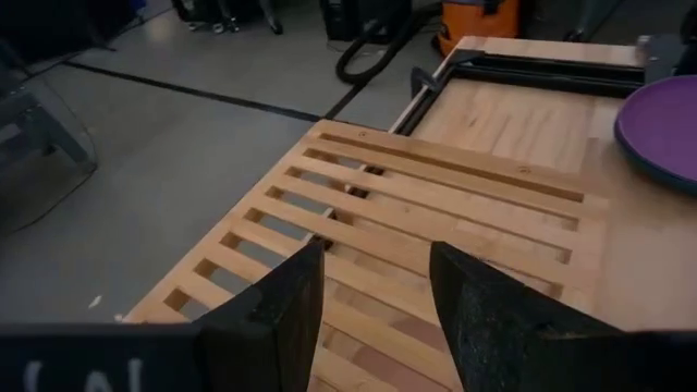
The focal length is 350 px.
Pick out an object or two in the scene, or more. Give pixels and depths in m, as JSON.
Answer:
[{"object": "slats", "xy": [377, 252], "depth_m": 0.234}]

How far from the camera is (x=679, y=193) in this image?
42.3 cm

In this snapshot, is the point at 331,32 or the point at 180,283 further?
the point at 331,32

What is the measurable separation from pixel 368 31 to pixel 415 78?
2.496 meters

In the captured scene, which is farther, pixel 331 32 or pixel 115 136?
pixel 331 32

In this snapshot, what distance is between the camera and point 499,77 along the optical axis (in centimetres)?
65.3

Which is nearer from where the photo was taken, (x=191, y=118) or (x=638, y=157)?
(x=638, y=157)

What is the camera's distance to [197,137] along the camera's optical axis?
234.5 cm

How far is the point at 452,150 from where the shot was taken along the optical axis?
11.54 inches

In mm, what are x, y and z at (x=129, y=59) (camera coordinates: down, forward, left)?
(-1485, 3689, 2344)

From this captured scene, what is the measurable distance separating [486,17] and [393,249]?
2357 mm

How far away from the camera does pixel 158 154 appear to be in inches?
89.58

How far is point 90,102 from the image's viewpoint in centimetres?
302.9

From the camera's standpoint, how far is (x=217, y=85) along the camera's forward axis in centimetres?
289.8

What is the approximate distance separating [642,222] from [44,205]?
2702mm

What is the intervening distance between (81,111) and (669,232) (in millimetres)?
3738

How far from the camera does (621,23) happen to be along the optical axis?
2.401m

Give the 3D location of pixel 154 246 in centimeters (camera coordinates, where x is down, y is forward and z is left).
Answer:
(22.5, 168.5, 94.6)
